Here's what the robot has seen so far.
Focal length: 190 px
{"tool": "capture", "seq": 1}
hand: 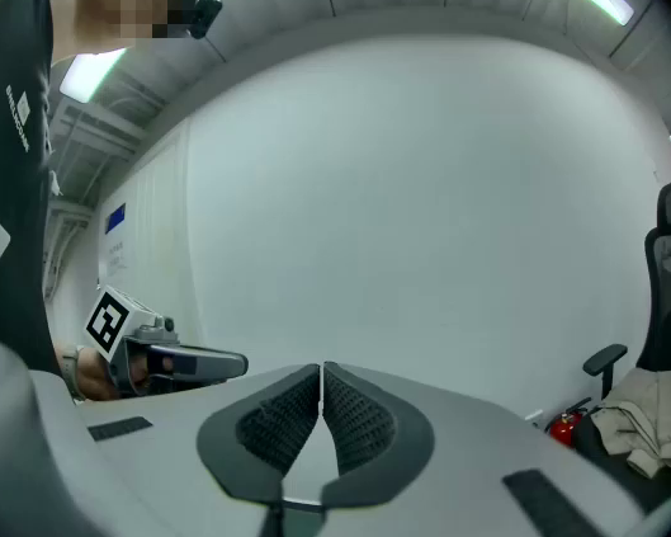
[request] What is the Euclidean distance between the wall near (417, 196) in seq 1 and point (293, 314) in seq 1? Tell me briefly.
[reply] roughly 577 mm
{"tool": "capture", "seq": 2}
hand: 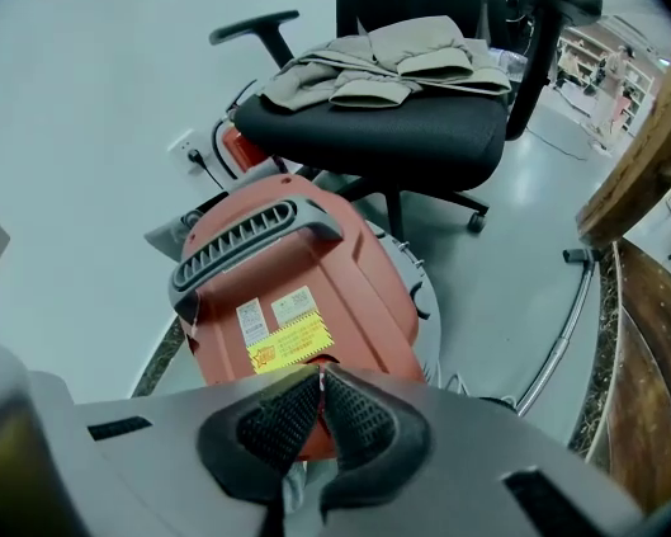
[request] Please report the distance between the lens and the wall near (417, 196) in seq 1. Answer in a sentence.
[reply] That's 574 mm.
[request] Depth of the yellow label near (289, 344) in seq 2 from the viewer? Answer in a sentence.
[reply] It's roughly 130 mm from the lens.
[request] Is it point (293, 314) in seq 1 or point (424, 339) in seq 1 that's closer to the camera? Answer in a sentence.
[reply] I'd say point (424, 339) in seq 1.
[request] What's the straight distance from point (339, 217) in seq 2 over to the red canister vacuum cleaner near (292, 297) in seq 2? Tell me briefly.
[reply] About 79 mm.
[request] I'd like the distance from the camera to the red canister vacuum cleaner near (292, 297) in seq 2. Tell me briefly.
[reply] Roughly 141 mm.
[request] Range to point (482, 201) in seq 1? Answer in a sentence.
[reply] Its depth is about 540 mm.
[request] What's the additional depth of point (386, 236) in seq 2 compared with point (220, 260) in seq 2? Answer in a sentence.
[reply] Depth difference is 125 mm.
